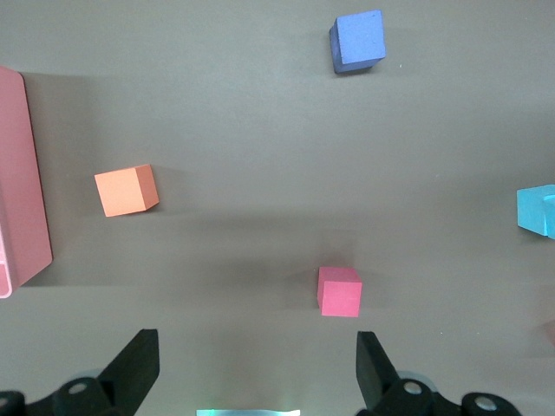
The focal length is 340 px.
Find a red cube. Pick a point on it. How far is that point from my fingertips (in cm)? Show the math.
Where the fingertips would meet: pixel (259, 338), depth ≈ 16.4 cm
Red cube: pixel (338, 290), depth ≈ 51.1 cm
Ahead = object depth − fingertip depth = 51.1 − 16.4 = 34.7 cm
Right of the fingertips ≈ 9.9 cm
Down from the fingertips ≈ 5.8 cm
Total distance = √(ahead² + right² + down²) = √(34.7² + 9.9² + 5.8²) = 36.5 cm
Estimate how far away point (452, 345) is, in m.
0.605
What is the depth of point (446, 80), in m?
0.502
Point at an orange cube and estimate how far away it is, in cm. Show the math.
Location: (127, 190)
Opposite edges: (100, 197), (155, 185)
Span in pixels = √((155 − 100)² + (197 − 185)²) = 56 px
True span ≈ 7.9 cm
Distance = focal length × true span / span in pixels = 340 × 7.9 / 56 = 48.0 cm
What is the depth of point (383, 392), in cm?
11.3
